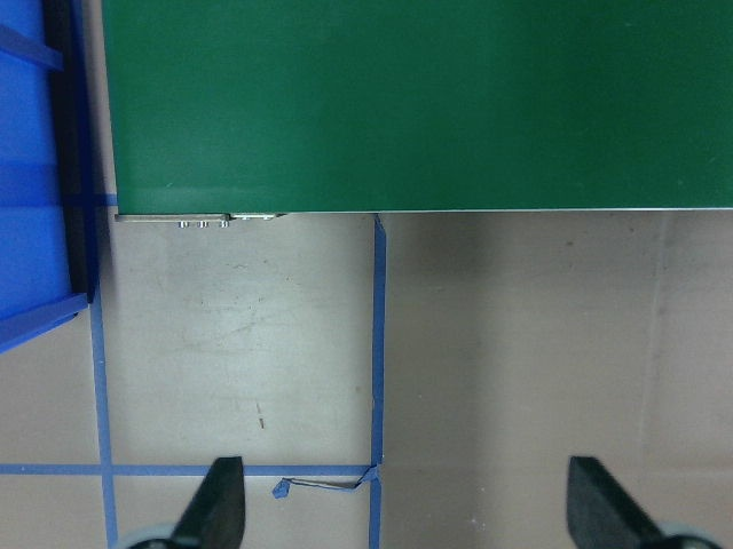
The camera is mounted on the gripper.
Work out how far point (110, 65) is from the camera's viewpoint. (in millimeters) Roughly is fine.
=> 356
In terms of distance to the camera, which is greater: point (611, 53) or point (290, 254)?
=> point (290, 254)
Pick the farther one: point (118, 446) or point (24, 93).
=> point (118, 446)
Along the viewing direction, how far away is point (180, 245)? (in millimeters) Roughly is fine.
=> 444
